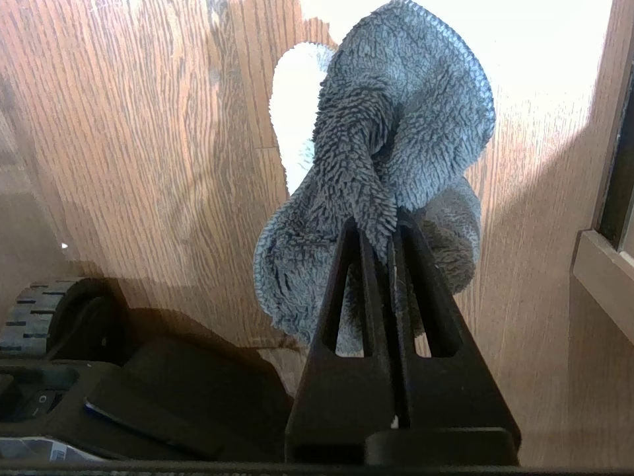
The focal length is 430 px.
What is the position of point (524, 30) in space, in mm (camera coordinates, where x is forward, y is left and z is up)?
(385, -194, 196)

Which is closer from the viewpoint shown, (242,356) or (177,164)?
(177,164)

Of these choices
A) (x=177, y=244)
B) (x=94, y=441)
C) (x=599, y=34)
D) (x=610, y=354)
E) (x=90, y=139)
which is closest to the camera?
(x=94, y=441)

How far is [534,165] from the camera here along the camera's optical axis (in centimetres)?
44.4

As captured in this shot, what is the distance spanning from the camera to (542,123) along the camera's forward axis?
423mm

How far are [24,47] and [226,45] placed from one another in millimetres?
194

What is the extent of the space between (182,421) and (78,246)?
26.5 centimetres

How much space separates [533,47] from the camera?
0.391m

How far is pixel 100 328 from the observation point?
48.9 cm

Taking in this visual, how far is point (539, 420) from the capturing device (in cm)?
62.6

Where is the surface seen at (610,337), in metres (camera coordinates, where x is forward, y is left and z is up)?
(0.548, -0.398, -0.135)

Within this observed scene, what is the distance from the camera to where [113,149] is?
0.457 m

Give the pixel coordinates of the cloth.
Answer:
[383, 165]

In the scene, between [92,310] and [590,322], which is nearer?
[92,310]

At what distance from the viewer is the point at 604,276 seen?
16.73 inches

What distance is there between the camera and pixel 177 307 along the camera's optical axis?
54.8 cm

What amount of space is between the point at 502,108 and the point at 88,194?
0.454 metres

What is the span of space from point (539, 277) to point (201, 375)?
16.48 inches
